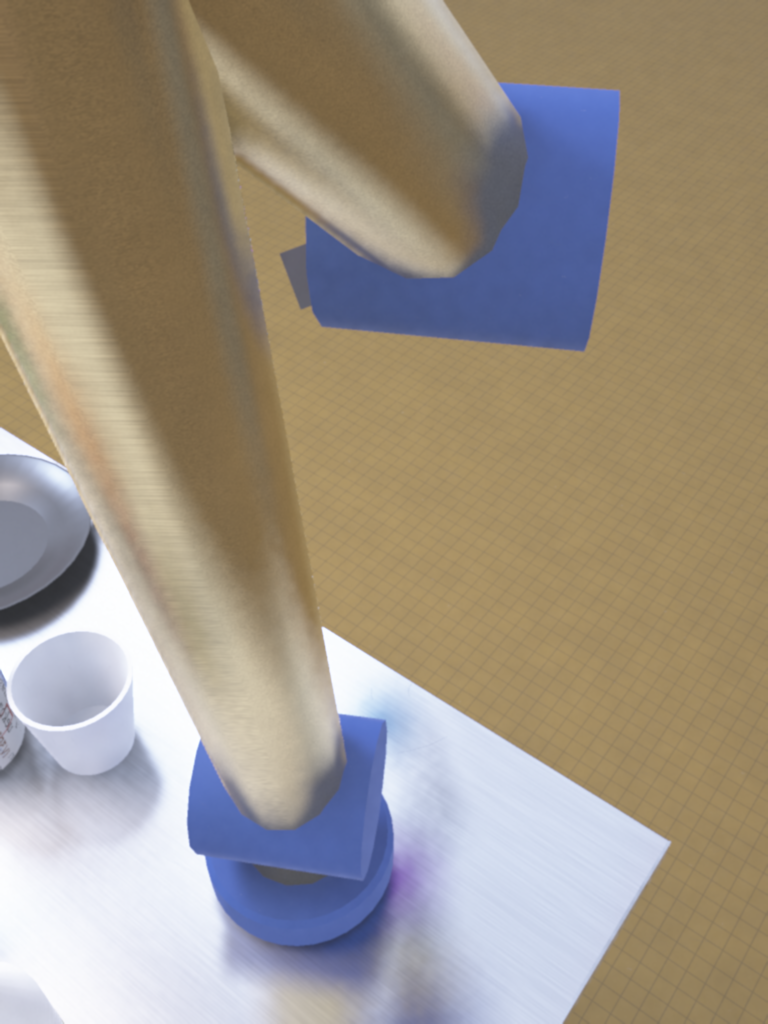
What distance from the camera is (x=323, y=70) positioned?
255 mm

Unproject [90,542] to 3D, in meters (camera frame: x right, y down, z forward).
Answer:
(-0.264, 0.027, 0.941)

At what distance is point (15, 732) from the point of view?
30.68 inches

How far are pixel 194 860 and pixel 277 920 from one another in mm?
93

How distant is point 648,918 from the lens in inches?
60.57

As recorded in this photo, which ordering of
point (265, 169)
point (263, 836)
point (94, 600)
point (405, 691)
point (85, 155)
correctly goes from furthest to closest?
point (94, 600) > point (405, 691) > point (263, 836) > point (265, 169) > point (85, 155)

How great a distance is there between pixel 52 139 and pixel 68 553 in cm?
72.9

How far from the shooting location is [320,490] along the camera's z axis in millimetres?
2155

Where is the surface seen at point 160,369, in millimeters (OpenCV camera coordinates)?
(-60, -38, 280)

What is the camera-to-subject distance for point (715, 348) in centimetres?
247.4

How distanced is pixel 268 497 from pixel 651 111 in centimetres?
333.6

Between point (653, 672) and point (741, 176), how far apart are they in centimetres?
181.7

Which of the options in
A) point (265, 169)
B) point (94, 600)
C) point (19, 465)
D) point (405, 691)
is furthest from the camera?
point (19, 465)

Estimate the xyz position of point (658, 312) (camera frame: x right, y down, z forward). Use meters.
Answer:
(0.675, -0.490, 2.574)

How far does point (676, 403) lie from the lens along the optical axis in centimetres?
233.7

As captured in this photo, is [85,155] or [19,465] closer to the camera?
[85,155]

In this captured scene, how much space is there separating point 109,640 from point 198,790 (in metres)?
0.18

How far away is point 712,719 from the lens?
5.813 feet

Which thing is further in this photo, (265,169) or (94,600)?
(94,600)

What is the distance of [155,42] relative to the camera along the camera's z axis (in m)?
0.21

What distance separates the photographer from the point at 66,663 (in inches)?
30.88

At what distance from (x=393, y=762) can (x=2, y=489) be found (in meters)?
0.46

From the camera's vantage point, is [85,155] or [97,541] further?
[97,541]
